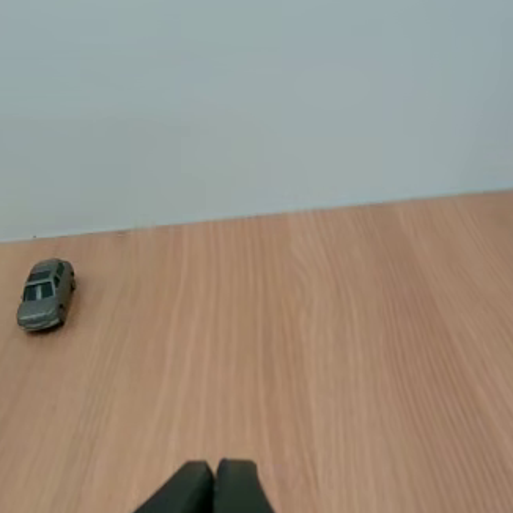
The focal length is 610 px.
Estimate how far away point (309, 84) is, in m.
0.429
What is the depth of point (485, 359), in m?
0.326
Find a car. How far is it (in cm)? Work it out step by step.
Location: (49, 288)
Opposite edges: (24, 289), (70, 302)
Size in the image = sqrt((70 - 24)^2 + (302 - 289)^2) = 48 px
Actual size ≈ 2.9 cm
Depth = focal length * actual size / size in the image = 610 * 2.9 / 48 = 36.9 cm
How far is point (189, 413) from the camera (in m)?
0.311
